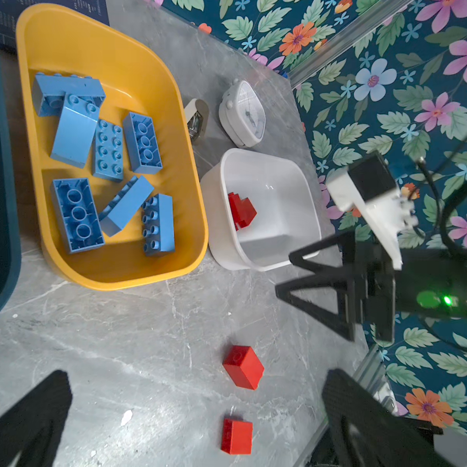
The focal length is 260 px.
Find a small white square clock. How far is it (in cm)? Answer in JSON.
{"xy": [241, 113], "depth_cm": 44.5}
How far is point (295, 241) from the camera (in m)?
0.51
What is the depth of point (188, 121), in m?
0.39
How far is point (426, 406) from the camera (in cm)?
63.1
